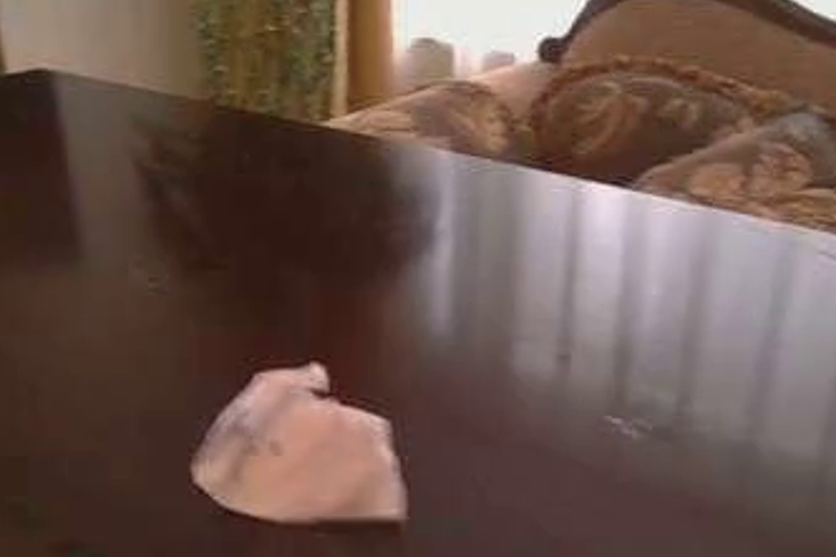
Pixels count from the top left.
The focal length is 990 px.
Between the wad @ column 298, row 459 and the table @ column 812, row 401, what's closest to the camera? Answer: In the depth comparison of the wad @ column 298, row 459 and the table @ column 812, row 401, the closer one is the wad.
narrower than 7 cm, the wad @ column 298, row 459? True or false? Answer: true
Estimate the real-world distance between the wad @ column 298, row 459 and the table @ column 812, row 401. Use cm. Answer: Measured point to point, the wad @ column 298, row 459 and the table @ column 812, row 401 are 17.7 cm apart.
